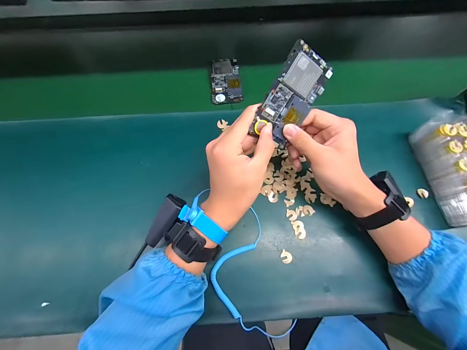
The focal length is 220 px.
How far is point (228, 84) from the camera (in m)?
0.472
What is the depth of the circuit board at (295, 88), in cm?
28.8
